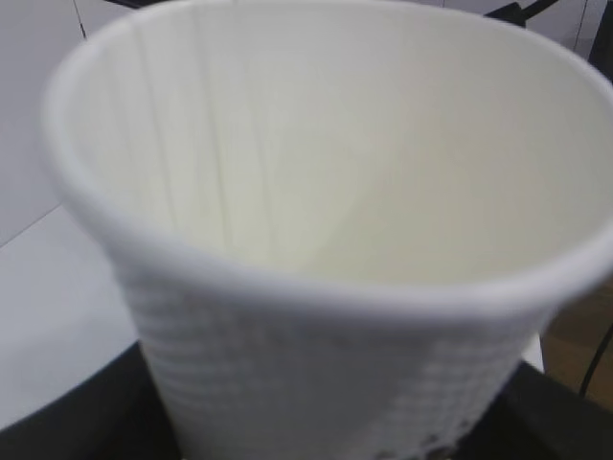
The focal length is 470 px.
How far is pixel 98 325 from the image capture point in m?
0.447

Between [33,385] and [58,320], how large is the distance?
0.075 meters

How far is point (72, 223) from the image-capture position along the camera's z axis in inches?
23.61

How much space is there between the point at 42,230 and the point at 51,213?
0.040 m

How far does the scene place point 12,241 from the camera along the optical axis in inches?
22.39

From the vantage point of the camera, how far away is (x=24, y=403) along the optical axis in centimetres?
37.6

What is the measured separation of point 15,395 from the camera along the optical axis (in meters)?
0.383

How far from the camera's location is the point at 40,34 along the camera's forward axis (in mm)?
537

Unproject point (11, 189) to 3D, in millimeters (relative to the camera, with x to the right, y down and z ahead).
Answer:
(-345, -29, 556)

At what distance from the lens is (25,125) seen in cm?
54.8

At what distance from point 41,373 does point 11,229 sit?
24.1 cm

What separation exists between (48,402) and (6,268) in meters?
0.214

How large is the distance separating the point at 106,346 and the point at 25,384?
0.218 ft

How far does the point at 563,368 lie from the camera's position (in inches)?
44.69

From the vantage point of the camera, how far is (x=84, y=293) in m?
0.486

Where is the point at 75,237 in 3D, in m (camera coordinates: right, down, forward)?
(-0.280, 0.028, 0.575)

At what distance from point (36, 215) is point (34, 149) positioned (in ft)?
0.271

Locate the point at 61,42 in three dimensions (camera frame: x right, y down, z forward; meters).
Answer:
(-0.291, -0.204, 0.565)
